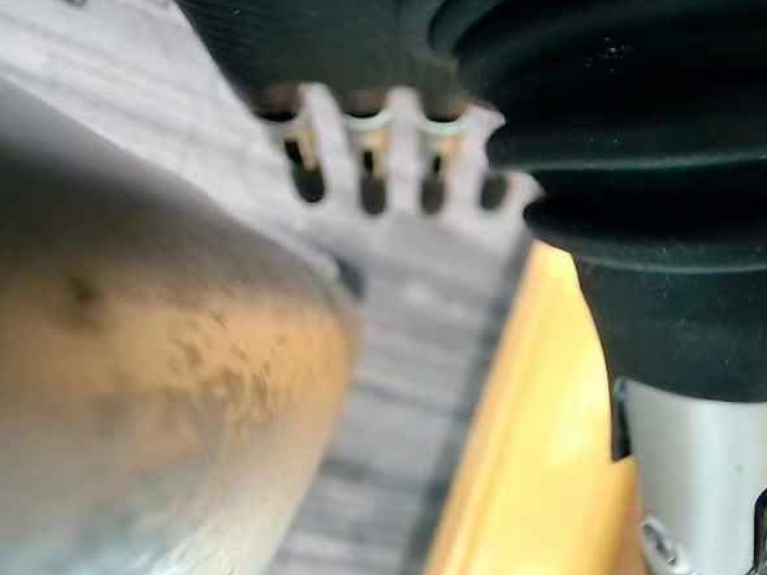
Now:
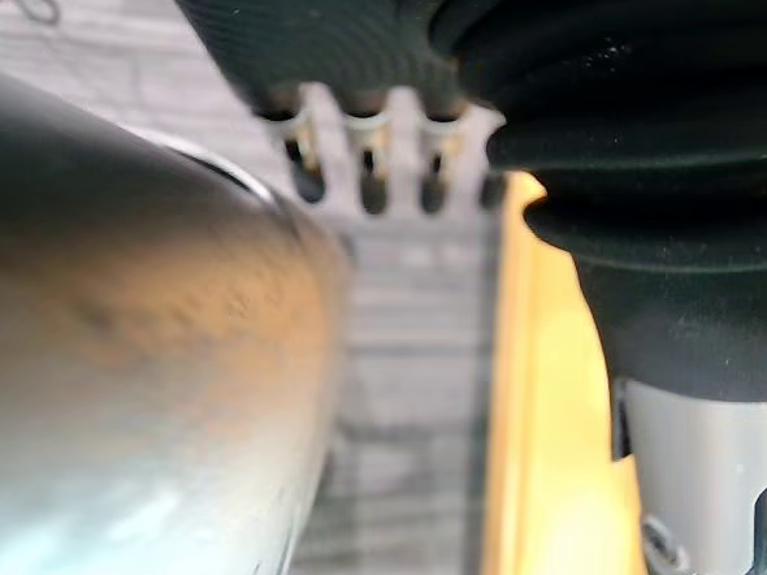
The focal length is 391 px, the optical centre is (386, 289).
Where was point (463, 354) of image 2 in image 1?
[440, 412]
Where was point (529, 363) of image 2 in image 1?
[500, 445]
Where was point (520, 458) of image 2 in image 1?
[466, 534]
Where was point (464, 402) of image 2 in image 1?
[427, 459]
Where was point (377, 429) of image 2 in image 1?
[337, 461]
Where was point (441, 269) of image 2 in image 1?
[442, 327]
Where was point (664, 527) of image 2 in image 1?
on the gripper
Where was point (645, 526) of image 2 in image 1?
on the gripper
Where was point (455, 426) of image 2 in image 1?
[412, 480]
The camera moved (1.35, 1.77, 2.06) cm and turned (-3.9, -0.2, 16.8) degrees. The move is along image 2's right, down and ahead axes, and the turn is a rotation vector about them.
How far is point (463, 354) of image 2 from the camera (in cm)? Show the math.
Same point in image 1: (440, 412)
Lens distortion: small
With the camera's turn undone = (440, 412) rotated by (3.9, 0.2, -16.8) degrees = (469, 363)
Shift in y = 363 - 354 = 9 px, too small to triangulate
Depth by eye ≈ 57.1 cm
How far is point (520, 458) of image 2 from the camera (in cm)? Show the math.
Same point in image 1: (466, 534)
Lens distortion: small
With the camera's turn undone = (466, 534) rotated by (3.9, 0.2, -16.8) degrees = (526, 467)
Shift in y = 467 - 458 = 9 px, too small to triangulate
Depth by eye ≈ 38.5 cm
